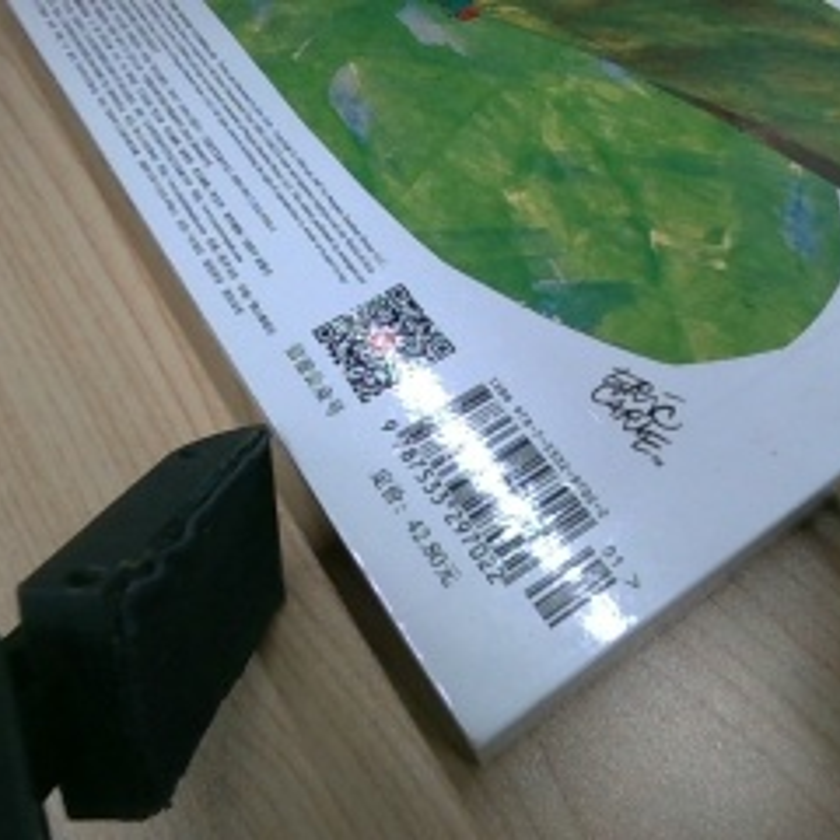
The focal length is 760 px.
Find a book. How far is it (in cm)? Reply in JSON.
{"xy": [607, 250], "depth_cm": 9.7}
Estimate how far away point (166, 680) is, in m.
0.063
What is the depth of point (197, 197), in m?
0.120
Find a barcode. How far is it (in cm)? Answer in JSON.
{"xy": [519, 516], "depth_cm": 8.1}
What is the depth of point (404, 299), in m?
0.098
